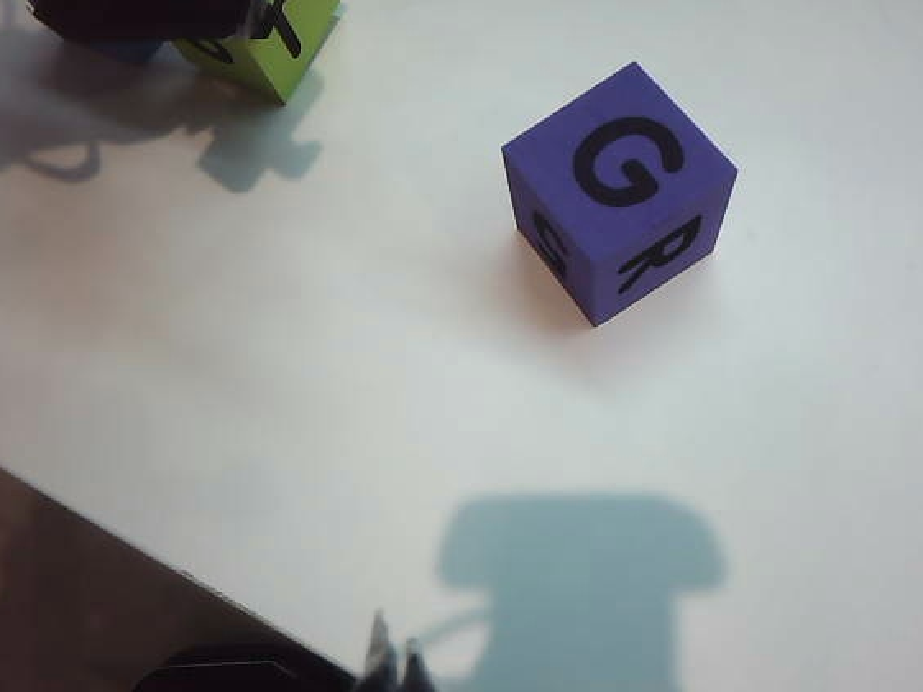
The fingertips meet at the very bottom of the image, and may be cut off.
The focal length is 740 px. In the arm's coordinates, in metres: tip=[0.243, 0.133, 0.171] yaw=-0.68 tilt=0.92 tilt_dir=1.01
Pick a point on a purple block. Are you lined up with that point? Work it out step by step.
Purple block: pixel (619, 188)
Where the gripper would land if lowered straight down: (514, 665)
Gap right in the picture ≈ 0.037 m
Gap up in the picture ≈ 0.131 m
Picture right, in the arm's axes = (cos(yaw), sin(yaw)) = (cos(-0.68), sin(-0.68)) = (0.778, -0.629)
Picture up, in the arm's axes = (-sin(yaw), cos(yaw)) = (0.629, 0.778)
Move = gap right * picture right + gap up * picture up = 0.037 * (0.778, -0.629) + 0.131 * (0.629, 0.778) = (0.111, 0.079) m
Target = tip + move = (0.243, 0.133) + (0.111, 0.079) = (0.354, 0.212) m
Distance to move = sqrt(0.111^2 + 0.079^2) = 0.136 m
Lined up (within 0.02 m)? 0.136 >= 0.02, so no
